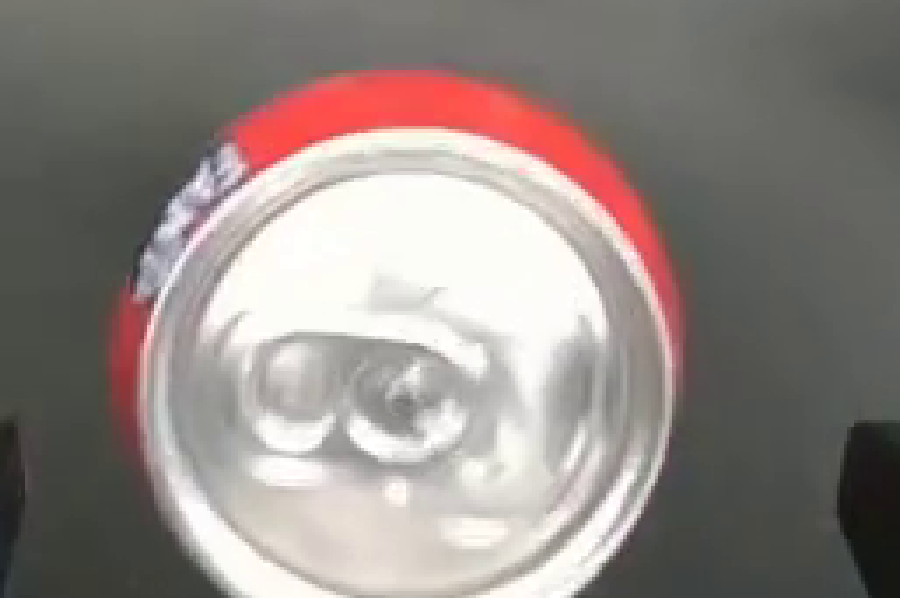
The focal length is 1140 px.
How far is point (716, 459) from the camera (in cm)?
24.4
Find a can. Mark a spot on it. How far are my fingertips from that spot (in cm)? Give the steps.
Where the fingertips would meet: pixel (437, 445), depth ≈ 10.9 cm
Can: pixel (397, 330), depth ≈ 11.7 cm
Forward = object depth − fingertip depth = 11.7 − 10.9 = 0.8 cm
Right of the fingertips ≈ -0.3 cm
Down from the fingertips ≈ -1.0 cm
Total distance = √(forward² + right² + down²) = √(0.8² + (-0.3)² + (-1.0)²) = 1.3 cm
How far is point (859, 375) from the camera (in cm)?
24.1
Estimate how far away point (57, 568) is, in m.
0.25
